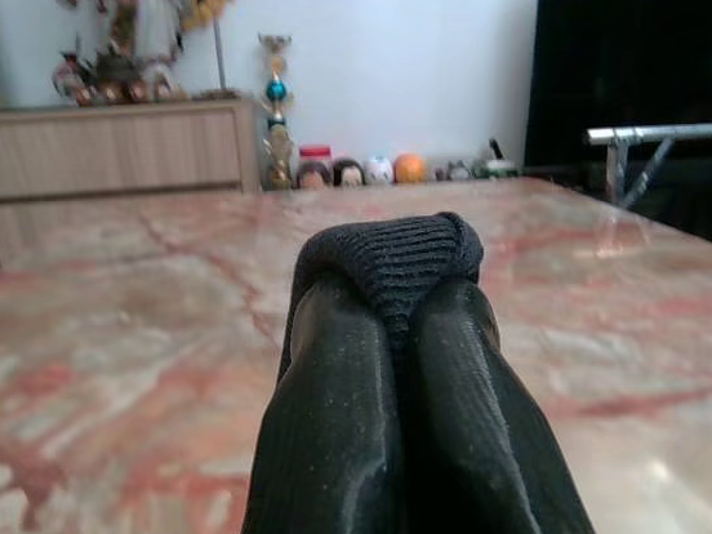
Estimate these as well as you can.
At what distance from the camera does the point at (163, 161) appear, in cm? 114.1 centimeters.
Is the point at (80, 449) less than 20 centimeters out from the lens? No.
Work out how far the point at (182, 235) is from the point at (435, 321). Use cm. 70.4 centimeters.
